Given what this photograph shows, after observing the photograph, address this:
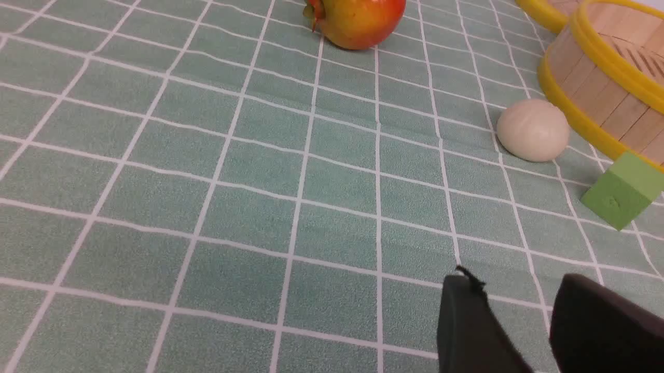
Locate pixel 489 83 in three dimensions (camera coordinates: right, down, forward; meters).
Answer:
(0.138, -0.097, 0.418)

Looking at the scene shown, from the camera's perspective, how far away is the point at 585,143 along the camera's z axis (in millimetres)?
395

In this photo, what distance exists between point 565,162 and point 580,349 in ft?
0.983

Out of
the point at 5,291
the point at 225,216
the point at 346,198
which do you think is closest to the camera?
the point at 5,291

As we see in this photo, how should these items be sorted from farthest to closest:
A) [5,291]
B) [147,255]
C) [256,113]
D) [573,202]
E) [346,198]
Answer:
[573,202], [256,113], [346,198], [147,255], [5,291]

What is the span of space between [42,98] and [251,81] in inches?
4.92

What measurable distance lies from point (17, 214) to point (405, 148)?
0.226 meters

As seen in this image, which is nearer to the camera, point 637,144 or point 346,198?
point 346,198

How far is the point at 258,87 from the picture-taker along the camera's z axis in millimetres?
323

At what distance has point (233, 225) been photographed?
9.47 inches

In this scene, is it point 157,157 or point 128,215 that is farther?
point 157,157

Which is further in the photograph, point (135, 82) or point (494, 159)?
point (494, 159)

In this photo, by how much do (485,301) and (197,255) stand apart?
0.157 m

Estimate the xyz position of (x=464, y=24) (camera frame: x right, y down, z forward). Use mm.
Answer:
(136, -176, 491)

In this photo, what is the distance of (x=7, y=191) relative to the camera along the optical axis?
0.219 metres

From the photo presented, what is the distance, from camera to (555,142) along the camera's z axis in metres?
0.341

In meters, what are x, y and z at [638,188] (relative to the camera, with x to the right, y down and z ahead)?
(0.199, -0.002, 0.308)

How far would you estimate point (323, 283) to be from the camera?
0.233m

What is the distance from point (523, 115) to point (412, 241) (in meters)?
0.149

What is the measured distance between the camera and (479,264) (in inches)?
10.65

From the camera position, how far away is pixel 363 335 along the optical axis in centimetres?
22.0

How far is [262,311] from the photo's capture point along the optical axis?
0.701 ft
